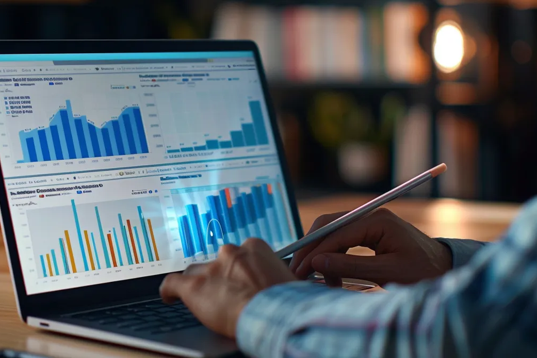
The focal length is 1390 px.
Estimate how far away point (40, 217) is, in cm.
104.5
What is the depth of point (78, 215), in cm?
106.6
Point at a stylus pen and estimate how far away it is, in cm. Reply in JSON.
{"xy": [363, 211], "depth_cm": 109.6}
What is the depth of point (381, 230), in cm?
115.1
